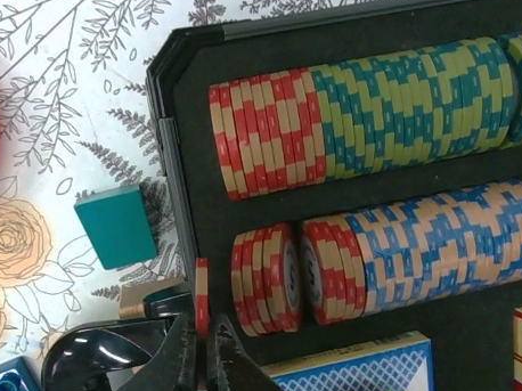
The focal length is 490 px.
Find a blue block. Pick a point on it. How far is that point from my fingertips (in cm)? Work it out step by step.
Where the fingertips would meet: pixel (202, 324), depth ≈ 14.9 cm
Blue block: pixel (111, 212), depth ≈ 18.9 cm
Ahead = object depth - fingertip depth = 18.9 - 14.9 = 4.0 cm
Right of the fingertips ≈ -3.5 cm
Down from the fingertips ≈ -3.8 cm
Straight-line distance = √(ahead² + right² + down²) = √(4.0² + (-3.5)² + (-3.8)²) = 6.5 cm
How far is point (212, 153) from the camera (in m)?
0.167
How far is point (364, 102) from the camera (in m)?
0.155
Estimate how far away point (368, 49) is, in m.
0.166
